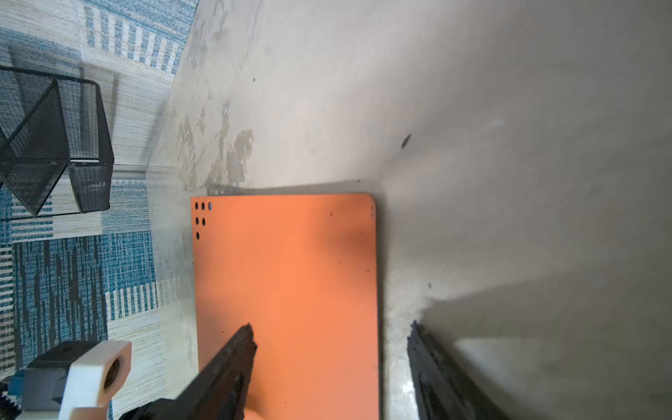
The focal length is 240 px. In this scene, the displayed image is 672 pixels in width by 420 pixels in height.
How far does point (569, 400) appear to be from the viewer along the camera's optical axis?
0.218 feet

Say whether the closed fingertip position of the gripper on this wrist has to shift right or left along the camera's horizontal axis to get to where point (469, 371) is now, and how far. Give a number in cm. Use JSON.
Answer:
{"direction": "right", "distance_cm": 5.1}

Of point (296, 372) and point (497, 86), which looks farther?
point (296, 372)

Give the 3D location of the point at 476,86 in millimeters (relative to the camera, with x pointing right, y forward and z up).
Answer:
(48, 78, 38)

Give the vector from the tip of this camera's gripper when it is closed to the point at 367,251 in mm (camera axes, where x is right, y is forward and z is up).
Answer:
(18, 16, 31)

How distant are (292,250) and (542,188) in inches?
4.82

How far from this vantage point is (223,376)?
0.069 metres

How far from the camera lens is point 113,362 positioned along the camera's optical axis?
19.0 centimetres

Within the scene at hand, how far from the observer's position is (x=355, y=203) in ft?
0.375

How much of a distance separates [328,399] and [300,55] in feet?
0.624

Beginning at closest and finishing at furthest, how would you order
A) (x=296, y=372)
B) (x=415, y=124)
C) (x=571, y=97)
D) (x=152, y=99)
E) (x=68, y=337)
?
1. (x=571, y=97)
2. (x=415, y=124)
3. (x=296, y=372)
4. (x=152, y=99)
5. (x=68, y=337)

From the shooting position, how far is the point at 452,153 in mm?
85

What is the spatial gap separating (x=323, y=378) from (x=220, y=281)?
5.59 inches

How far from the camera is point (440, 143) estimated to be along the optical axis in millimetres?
88

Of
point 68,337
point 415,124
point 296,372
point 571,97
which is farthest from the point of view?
point 68,337

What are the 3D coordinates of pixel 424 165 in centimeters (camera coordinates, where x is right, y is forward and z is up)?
(3.6, 9.3, 1.5)

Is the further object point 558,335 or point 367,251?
point 367,251

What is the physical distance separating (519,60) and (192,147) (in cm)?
34.3

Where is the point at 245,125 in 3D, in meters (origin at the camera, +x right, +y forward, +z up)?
(-0.073, 0.199, 0.065)

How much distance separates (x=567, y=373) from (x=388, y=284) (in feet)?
0.193

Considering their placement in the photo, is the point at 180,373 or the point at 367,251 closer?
the point at 367,251

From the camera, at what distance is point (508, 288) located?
75mm

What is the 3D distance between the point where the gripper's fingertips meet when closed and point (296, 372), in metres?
0.083

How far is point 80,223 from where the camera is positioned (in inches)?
23.99

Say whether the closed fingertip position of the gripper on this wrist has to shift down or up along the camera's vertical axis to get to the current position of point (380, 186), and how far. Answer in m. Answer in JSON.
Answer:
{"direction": "up", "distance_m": 0.060}

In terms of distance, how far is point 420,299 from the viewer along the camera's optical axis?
0.316 ft

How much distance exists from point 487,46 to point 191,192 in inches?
13.89
